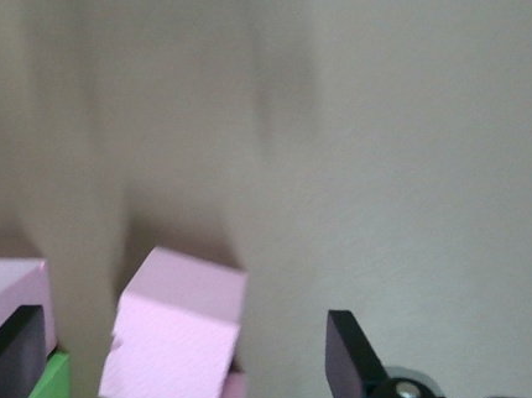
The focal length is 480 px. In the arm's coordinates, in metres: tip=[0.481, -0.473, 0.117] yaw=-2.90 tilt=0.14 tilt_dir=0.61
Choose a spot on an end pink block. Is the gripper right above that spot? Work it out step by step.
End pink block: at (175, 338)
Going straight down, the gripper lands at: (226, 230)
Gap right in the image ≈ -0.018 m
Gap up in the image ≈ -0.034 m
Image right, in the arm's axes = (cos(yaw), sin(yaw)) = (cos(-2.90), sin(-2.90)) = (-0.971, -0.239)
Image up, in the arm's axes = (-sin(yaw), cos(yaw)) = (0.239, -0.971)
Move = gap right × image right + gap up × image up = -0.018 × (-0.971, -0.239) + (-0.034) × (0.239, -0.971) = (0.009, 0.037) m
Goal = tip + move = (0.481, -0.473) + (0.009, 0.037) = (0.490, -0.436) m
Length of the move = √(0.009² + 0.037²) = 0.038 m
Lined up (within 0.02 m)? 0.038 ≥ 0.02, so no
